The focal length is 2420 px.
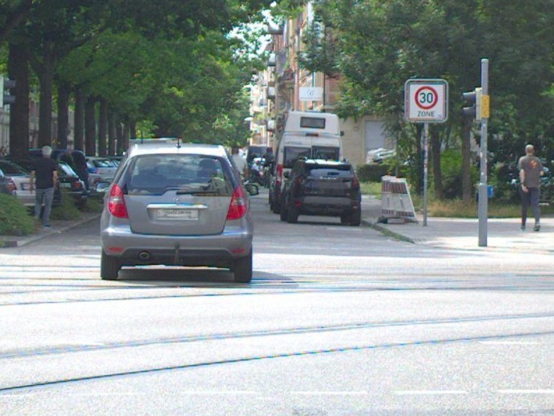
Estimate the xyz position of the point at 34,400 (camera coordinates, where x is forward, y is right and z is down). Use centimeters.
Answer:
(1448, -145, 114)

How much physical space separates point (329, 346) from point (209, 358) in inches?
57.1

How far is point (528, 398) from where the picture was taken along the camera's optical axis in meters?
15.4

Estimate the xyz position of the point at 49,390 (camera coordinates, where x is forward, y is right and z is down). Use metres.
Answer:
(14.94, -1.40, 1.12)

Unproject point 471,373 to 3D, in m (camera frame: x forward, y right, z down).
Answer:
(16.75, 1.34, 1.13)

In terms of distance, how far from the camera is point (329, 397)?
15.0 meters

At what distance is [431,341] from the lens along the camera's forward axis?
19.3 metres

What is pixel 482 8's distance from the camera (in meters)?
71.7

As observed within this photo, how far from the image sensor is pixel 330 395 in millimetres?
15156

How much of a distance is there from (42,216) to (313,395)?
31.6 meters

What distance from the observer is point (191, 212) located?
27.1m

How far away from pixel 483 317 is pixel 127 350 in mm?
5247

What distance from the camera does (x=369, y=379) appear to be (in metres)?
16.2

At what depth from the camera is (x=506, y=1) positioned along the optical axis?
74504mm

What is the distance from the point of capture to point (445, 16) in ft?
231
